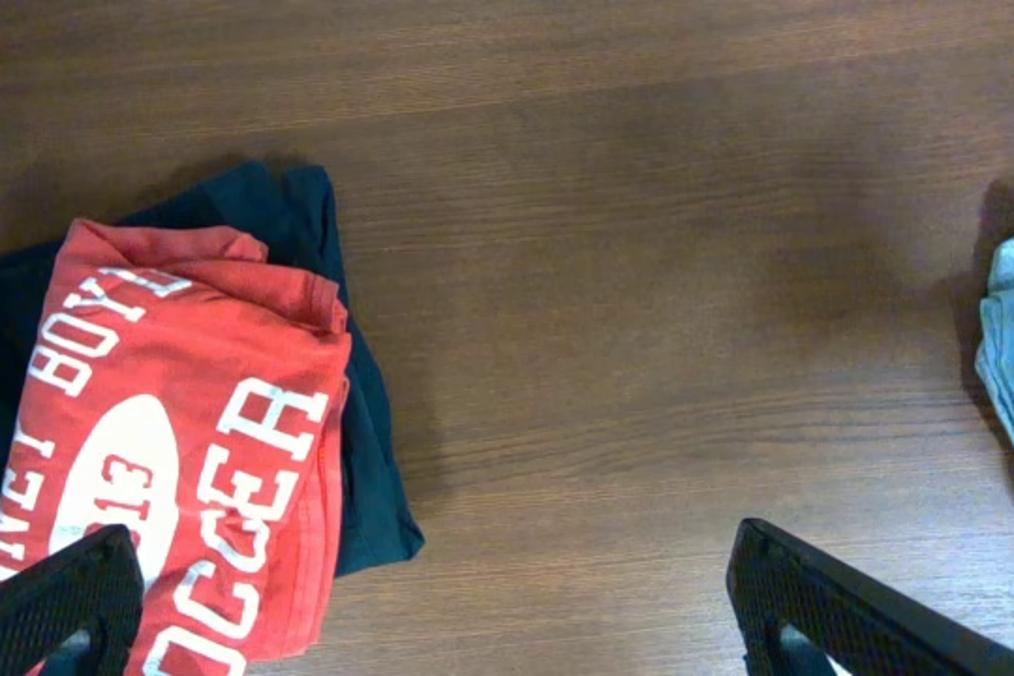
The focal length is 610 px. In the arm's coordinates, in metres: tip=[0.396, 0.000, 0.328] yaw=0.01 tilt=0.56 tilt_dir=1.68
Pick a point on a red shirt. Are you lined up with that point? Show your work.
Red shirt: pixel (175, 432)
Going straight down, the gripper lands at: (465, 433)
Error right in the picture ≈ -0.153 m
Error up in the picture ≈ 0.005 m
Picture right, in the arm's axes = (cos(yaw), sin(yaw)) = (cos(0.01), sin(0.01)) = (1.000, 0.010)
Picture up, in the arm's axes = (-sin(yaw), cos(yaw)) = (-0.010, 1.000)
Move = error right × picture right + error up × picture up = -0.153 × (1.000, 0.010) + 0.005 × (-0.010, 1.000) = (-0.153, 0.003) m
Goal = tip + move = (0.396, 0.000) + (-0.153, 0.003) = (0.243, 0.003) m
Length of the move = √((-0.153)² + 0.003²) = 0.153 m
Lined up (within 0.02 m)? 0.153 ≥ 0.02, so no
